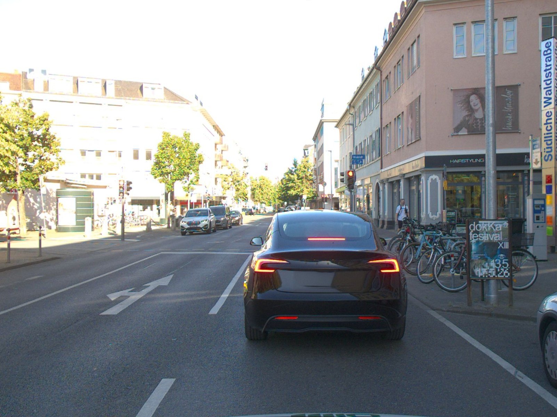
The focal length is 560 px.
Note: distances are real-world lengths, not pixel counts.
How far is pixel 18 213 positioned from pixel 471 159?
88.5 ft

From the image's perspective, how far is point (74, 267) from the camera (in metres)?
16.0

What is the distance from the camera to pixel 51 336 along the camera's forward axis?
686cm

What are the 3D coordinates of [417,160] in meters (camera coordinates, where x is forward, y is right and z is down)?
(28.54, 7.15, -2.37)

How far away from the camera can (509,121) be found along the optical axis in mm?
25645

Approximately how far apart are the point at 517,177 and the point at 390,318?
27.0m

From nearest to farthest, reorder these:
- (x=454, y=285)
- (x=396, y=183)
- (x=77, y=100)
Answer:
1. (x=454, y=285)
2. (x=396, y=183)
3. (x=77, y=100)

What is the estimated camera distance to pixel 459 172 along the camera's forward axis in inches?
1055

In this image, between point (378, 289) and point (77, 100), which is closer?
point (378, 289)

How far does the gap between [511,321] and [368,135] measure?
39.1 m

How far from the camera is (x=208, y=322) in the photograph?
24.7 feet

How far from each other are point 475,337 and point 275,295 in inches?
101

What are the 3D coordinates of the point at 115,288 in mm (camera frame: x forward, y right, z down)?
(11014, -3137, 1478)

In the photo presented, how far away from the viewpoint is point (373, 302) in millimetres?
5672

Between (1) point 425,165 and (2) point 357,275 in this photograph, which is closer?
(2) point 357,275

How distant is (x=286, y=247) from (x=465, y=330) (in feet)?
8.54

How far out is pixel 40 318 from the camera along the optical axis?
26.7 feet

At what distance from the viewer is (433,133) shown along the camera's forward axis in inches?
1062

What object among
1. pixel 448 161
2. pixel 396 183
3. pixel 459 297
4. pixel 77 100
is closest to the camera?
pixel 459 297

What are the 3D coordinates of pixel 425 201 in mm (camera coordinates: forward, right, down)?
(27129, 7205, -324)

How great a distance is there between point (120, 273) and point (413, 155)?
2007cm

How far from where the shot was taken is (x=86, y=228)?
123 ft

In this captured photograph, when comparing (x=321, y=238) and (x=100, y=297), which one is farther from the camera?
(x=100, y=297)
